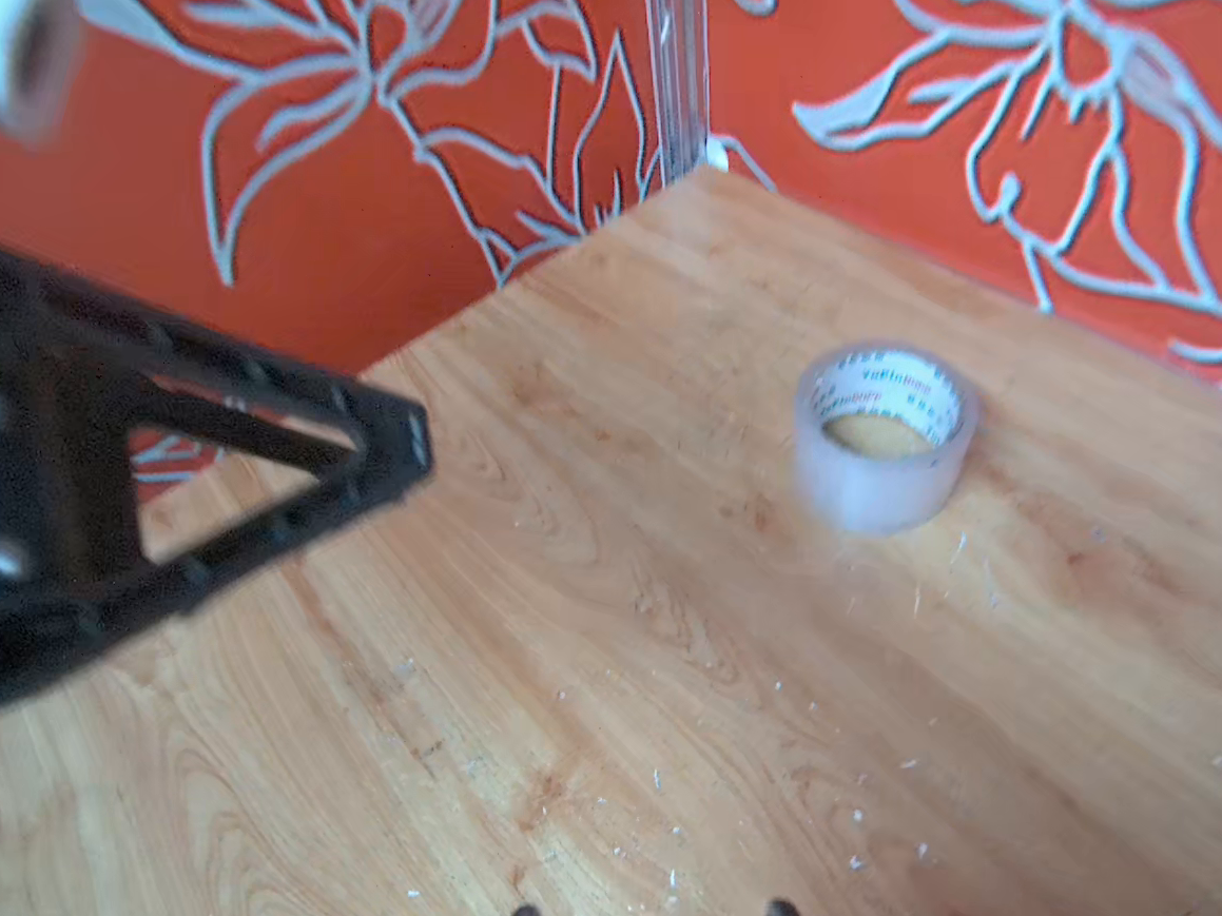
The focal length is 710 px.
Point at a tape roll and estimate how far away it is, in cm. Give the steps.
Position in the image: (878, 377)
Endpoints: (886, 342), (886, 532)
Span in the image = 532 − 342 = 190 px
Actual span ≈ 10.4 cm
Distance from the camera = focal length × actual span ÷ span in the image = 710 × 10.4 ÷ 190 = 38.9 cm
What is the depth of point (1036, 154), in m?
0.449
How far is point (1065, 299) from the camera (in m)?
0.482
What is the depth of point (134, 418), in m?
0.130
